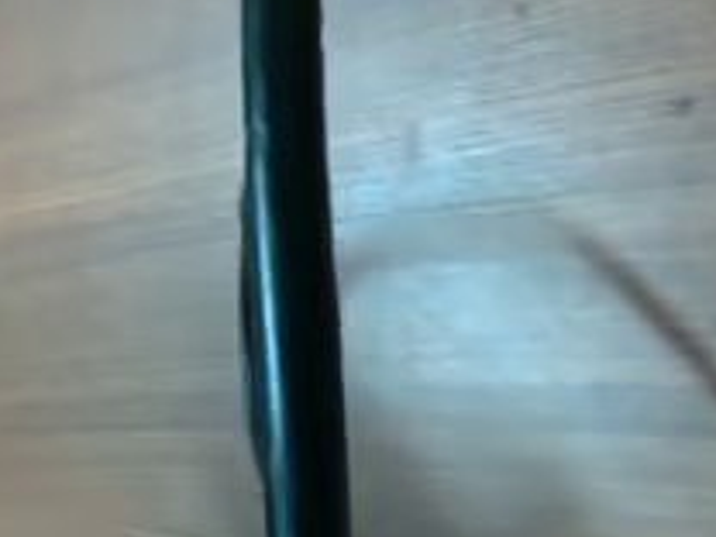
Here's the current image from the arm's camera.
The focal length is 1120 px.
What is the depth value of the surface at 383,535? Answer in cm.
33.8 cm
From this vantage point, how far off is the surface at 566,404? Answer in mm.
305 mm
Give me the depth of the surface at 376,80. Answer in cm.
35.6 cm
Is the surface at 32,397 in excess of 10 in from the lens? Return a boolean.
True
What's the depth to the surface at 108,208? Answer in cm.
43.2 cm
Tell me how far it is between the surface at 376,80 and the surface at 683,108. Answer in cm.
10.1 cm
